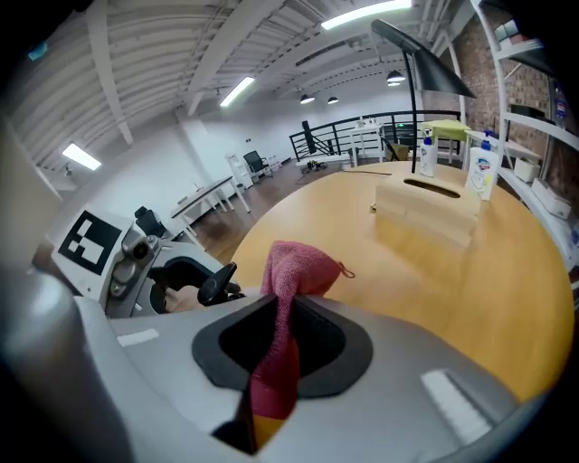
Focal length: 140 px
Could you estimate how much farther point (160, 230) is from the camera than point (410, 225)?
~207.7 centimetres.
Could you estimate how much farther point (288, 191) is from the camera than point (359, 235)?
~239.1 centimetres.
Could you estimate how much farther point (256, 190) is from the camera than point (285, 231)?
~310.7 centimetres.
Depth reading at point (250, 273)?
~32.8 centimetres.
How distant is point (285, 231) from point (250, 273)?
~16.1 centimetres.
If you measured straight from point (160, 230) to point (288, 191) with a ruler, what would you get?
~290.7 centimetres.
